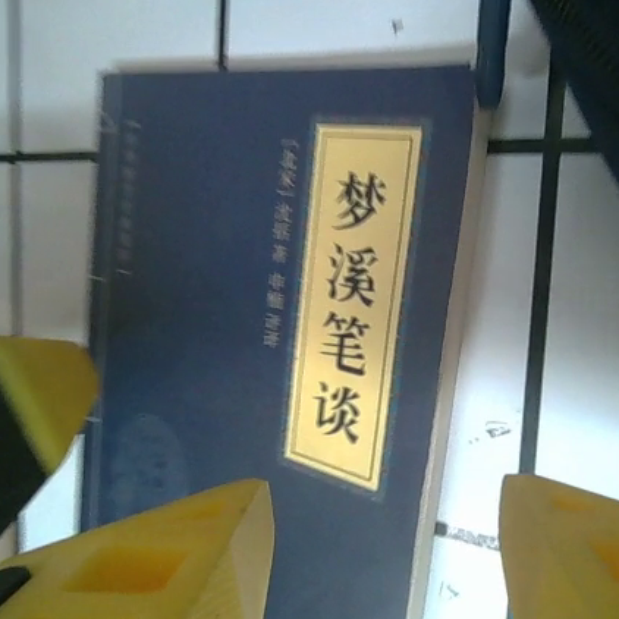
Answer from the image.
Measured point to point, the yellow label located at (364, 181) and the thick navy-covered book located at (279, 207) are 3 cm apart.
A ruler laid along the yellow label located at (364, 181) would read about 9 cm.
